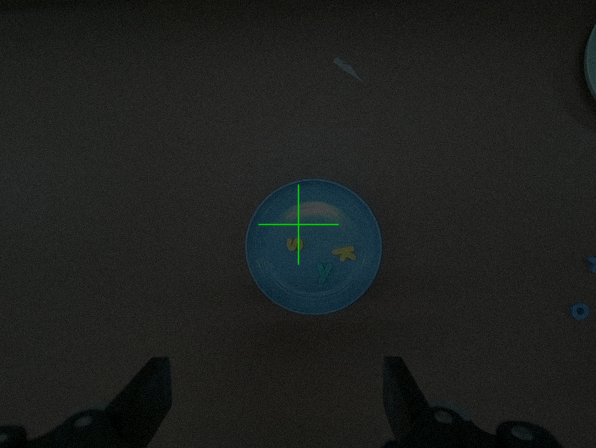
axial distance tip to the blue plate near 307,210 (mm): 381
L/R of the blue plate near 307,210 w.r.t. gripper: right
